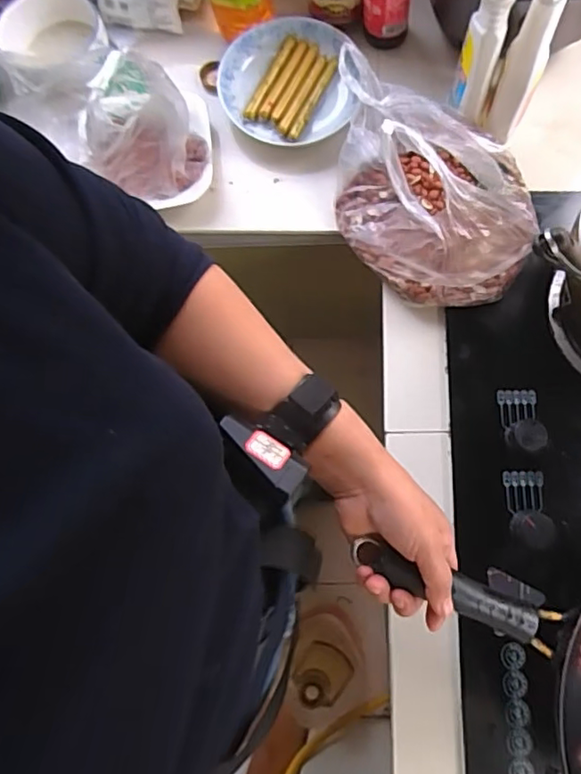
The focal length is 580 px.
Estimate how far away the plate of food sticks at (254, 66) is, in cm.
78.4
